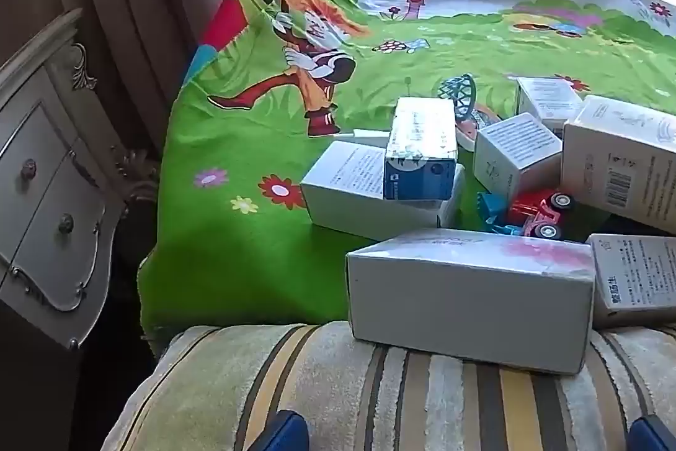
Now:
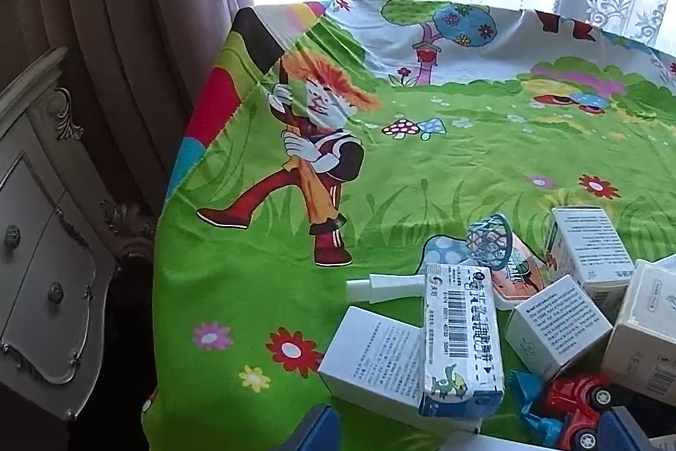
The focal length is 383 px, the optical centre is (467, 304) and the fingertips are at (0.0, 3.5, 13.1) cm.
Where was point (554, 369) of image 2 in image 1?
[515, 179]
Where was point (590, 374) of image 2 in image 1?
[550, 189]
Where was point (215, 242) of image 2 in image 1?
[221, 118]
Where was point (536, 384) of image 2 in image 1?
[500, 202]
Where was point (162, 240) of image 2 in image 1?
[176, 116]
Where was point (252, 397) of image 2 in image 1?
[240, 219]
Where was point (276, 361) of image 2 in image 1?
[266, 196]
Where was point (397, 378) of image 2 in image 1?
[368, 182]
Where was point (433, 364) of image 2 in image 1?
[395, 144]
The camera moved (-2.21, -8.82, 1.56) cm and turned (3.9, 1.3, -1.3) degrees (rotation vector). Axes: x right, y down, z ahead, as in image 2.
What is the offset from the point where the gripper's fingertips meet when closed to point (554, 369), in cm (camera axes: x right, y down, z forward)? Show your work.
In image 1: (515, 179)
Lens distortion: small
Without the rotation = (515, 179) rotated by (-3.9, -1.3, 1.3) degrees = (508, 209)
Parallax in y = 209 − 369 = -160 px
Pixels from centre = 209 − 304 = -95 px
Depth = (focal length × move down − pixels from centre × move ahead) / parallax = (383 × (-8.82) − (-95) × 1.56) / (-160) = (-3378.06 − (-148.2)) / (-160) = -3229.86 / (-160) = 20.2 cm
Right of the camera = (x − centre x) × depth / focal length = (554 − 467) × 20.2 / 383 = 4.6 cm
Down from the camera = (y − centre y) × depth / focal length = (369 − 304) × 20.2 / 383 = 3.4 cm
Offset = (right, down, depth) − fingertips = (4.6, 3.4, 20.2) − (0.0, 3.5, 13.1) = (4.6, -0.1, 7.1) cm
Would closing now pinch that exact spot? no
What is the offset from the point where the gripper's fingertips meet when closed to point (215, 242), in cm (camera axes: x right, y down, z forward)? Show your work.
In image 1: (221, 118)
Lens distortion: too large to triangulate
Depth by eye ≈ 20.6 cm
Right of the camera ≈ -16.3 cm
Down from the camera ≈ -4.0 cm
Offset = (right, down, depth) − fingertips = (-16.3, -4.0, 20.6) − (0.0, 3.5, 13.1) = (-16.3, -7.5, 7.5) cm
Would closing now pinch that exact spot? no
